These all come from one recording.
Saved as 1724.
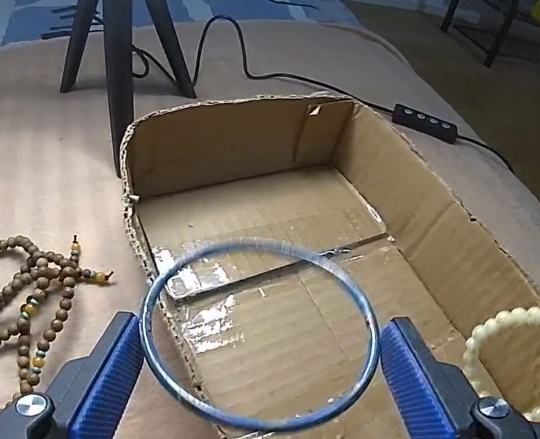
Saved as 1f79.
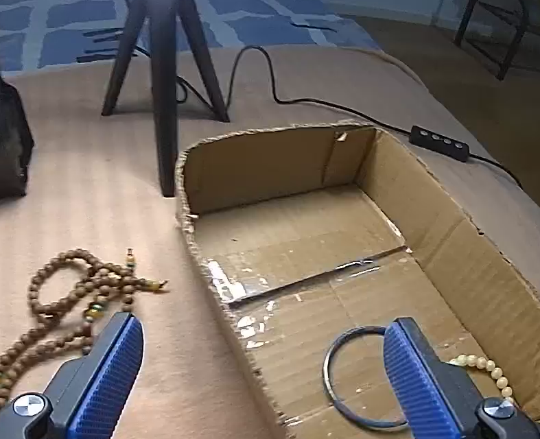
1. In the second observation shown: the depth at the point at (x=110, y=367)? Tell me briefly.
The point at (x=110, y=367) sits about 3.5 inches away.
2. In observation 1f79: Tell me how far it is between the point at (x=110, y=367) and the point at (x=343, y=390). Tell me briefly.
Just about 6.7 inches.
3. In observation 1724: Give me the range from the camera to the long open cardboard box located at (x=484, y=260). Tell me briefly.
Approximately 8.8 inches.
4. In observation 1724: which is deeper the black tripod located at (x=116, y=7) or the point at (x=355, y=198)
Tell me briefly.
The point at (x=355, y=198) is the farther one.
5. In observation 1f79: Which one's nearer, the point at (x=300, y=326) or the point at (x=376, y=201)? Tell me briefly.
The point at (x=300, y=326) is in front.
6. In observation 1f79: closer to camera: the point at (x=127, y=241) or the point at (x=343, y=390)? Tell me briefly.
The point at (x=343, y=390), I think.
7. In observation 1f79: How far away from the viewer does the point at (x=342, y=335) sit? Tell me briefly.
Estimated at 9.9 inches.
